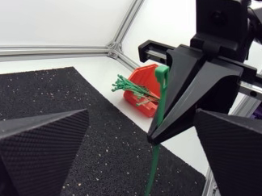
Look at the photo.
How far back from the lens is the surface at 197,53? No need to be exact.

16 centimetres.

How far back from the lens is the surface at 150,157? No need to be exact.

47 centimetres.

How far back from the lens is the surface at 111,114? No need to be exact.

54 centimetres.

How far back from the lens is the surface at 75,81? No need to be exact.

59 centimetres.

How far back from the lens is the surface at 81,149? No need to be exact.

38 centimetres.

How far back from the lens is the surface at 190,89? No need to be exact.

13 centimetres.

